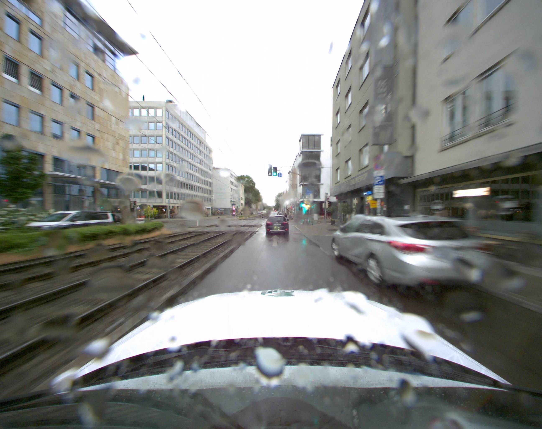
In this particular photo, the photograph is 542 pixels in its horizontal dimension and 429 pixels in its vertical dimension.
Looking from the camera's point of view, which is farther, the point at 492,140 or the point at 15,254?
the point at 15,254

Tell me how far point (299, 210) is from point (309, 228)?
34.4 meters

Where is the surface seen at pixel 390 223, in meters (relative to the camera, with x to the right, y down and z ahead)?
(2.36, 0.20, 4.14)

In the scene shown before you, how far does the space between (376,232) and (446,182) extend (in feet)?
19.1

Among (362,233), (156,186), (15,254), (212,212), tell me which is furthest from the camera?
(212,212)

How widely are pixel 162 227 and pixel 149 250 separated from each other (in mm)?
6901

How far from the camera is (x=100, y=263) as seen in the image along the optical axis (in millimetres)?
6694

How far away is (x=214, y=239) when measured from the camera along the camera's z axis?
526 inches

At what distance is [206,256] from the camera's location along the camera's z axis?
7907mm

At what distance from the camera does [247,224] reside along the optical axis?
28471 millimetres

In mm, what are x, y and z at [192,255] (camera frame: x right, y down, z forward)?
(-3402, 1708, 8398)

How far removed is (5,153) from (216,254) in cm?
1700

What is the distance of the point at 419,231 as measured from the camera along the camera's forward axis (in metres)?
3.58

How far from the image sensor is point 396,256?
365 cm

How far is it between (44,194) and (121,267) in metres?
20.4

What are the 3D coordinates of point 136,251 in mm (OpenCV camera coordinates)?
(-5882, 1579, 8589)

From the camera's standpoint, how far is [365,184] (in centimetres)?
1397

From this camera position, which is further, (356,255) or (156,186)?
(156,186)

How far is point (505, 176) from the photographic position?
18.7 ft

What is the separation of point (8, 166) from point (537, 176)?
2912 centimetres

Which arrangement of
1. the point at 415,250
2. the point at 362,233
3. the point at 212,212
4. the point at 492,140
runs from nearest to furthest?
1. the point at 415,250
2. the point at 362,233
3. the point at 492,140
4. the point at 212,212

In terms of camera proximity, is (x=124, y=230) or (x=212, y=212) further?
(x=212, y=212)

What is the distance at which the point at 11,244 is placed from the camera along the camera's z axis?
6922 mm
